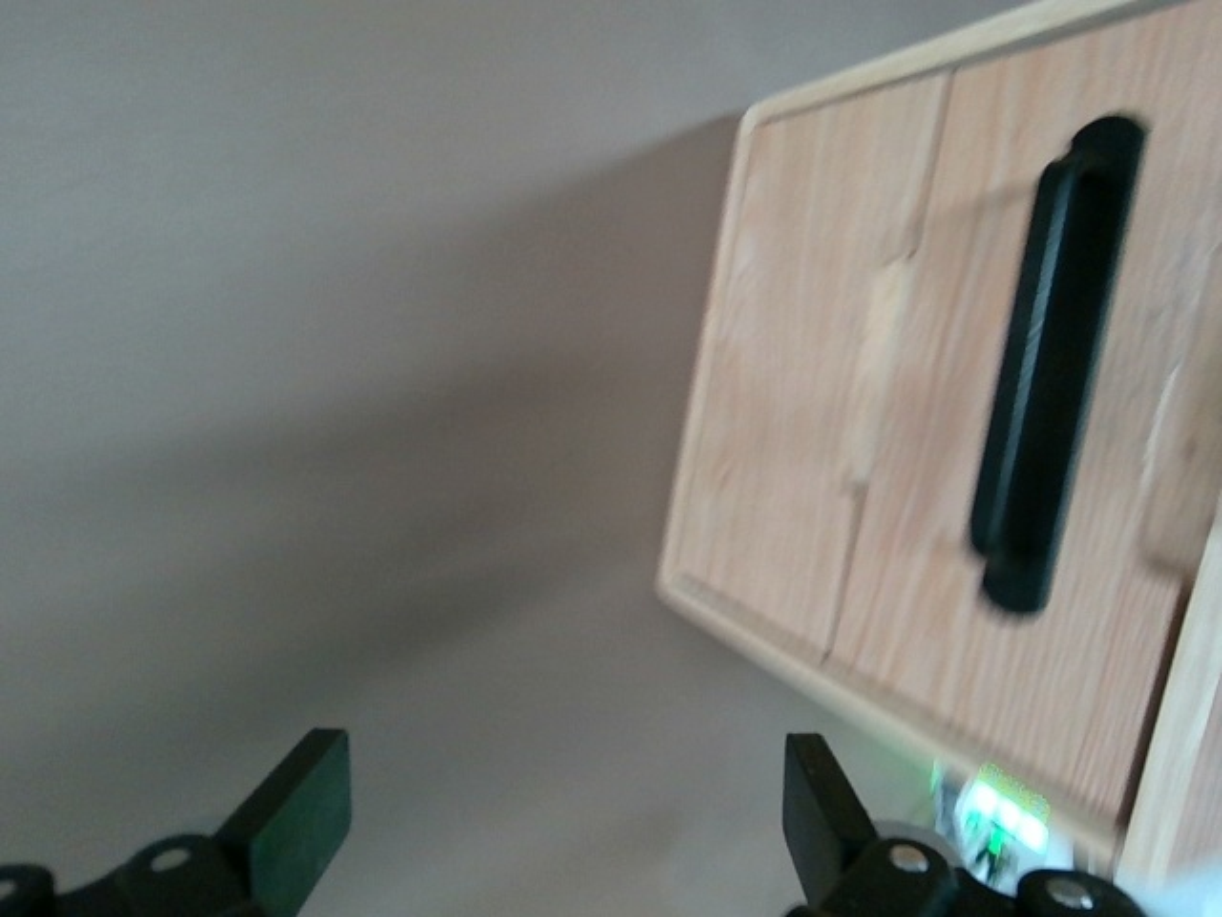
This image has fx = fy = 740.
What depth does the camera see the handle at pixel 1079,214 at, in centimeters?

28.6 centimeters or so.

